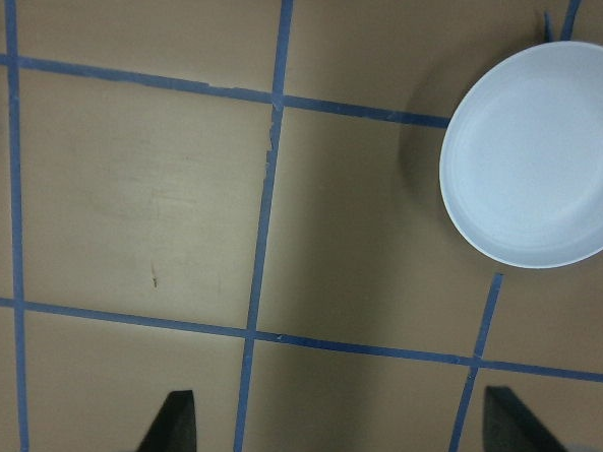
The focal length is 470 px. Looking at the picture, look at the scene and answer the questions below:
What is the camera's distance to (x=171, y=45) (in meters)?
0.418

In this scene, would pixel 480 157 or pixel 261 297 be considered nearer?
pixel 480 157

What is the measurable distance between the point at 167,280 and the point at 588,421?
48.8 cm

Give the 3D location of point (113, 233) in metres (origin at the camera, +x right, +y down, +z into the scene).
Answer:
(-0.186, 0.007, 0.466)

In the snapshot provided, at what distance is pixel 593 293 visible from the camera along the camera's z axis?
0.485 m

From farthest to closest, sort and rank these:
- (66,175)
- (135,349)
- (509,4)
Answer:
(135,349) → (66,175) → (509,4)

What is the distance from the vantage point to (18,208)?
0.459 meters

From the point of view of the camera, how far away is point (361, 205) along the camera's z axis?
1.505 ft

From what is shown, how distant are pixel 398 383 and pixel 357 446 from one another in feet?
0.304

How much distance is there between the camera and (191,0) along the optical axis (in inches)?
16.07

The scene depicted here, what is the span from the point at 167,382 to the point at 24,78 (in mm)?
333

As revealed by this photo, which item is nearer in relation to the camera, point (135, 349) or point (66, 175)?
point (66, 175)

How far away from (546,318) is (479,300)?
0.075m

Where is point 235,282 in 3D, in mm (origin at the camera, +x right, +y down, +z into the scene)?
(-67, 58, 481)

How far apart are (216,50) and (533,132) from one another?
11.75 inches

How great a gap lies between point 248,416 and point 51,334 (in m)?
0.230

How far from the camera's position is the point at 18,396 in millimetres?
518

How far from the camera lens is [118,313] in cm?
49.0

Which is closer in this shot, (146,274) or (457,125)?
(457,125)

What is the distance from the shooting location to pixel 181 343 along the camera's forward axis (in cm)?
50.0

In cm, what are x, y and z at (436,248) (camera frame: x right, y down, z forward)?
(13.5, 2.2, 47.1)

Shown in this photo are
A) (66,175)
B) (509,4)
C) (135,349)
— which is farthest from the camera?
(135,349)

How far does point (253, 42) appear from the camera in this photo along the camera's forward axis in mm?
418
